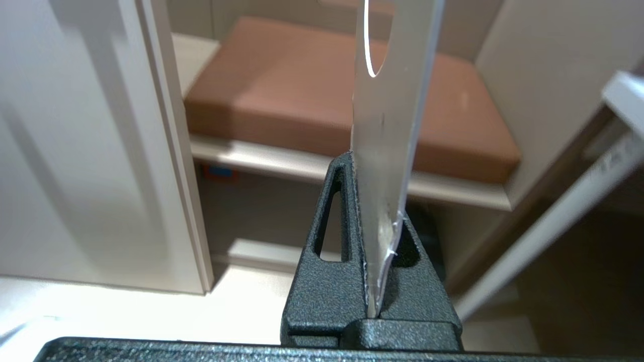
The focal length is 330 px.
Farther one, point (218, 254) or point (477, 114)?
point (218, 254)
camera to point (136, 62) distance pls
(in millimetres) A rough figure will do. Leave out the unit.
407
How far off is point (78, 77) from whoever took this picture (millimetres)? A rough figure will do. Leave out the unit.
424
